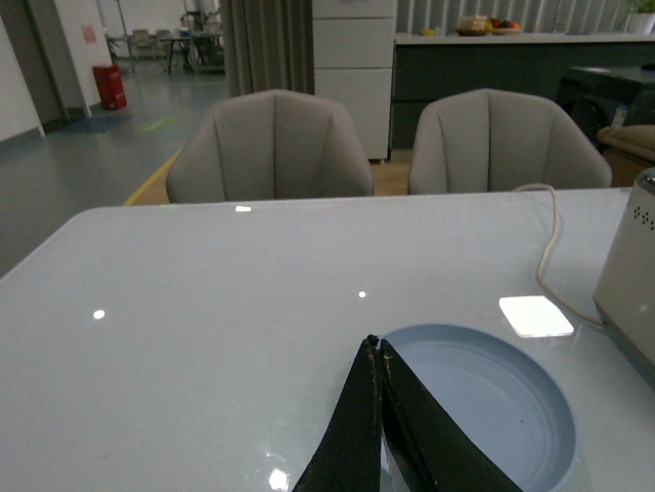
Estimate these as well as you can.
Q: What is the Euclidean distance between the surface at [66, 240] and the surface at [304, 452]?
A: 59.8 centimeters or so.
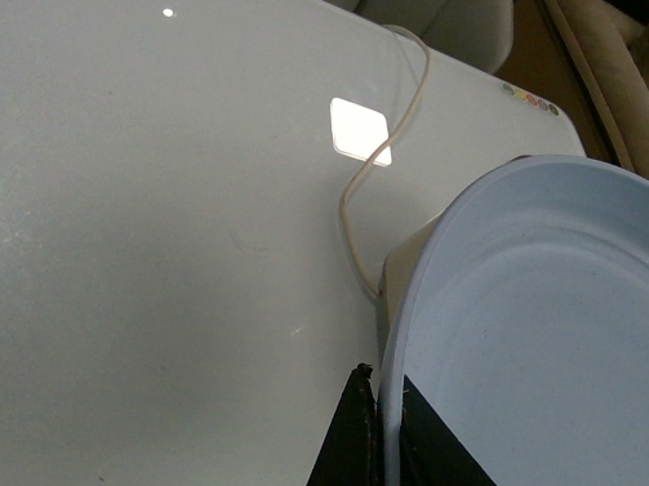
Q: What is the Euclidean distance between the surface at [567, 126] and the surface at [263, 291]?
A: 70.7 centimeters or so.
